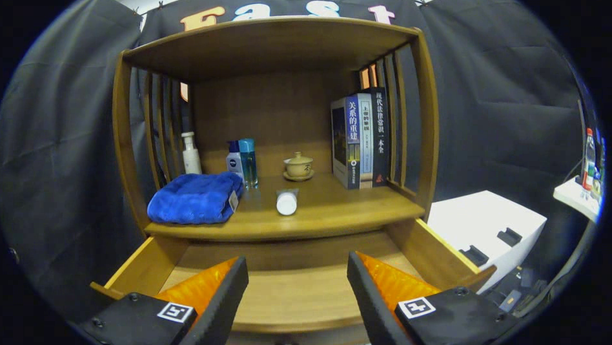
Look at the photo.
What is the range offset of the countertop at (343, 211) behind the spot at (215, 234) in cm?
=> 6.3 centimetres
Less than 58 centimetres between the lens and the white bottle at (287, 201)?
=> yes
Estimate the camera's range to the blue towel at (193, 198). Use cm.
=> 35.2 centimetres
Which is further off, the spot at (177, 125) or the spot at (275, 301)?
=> the spot at (177, 125)
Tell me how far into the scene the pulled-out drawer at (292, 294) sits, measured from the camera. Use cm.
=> 31.8 centimetres
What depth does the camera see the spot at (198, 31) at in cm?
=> 24.5 centimetres
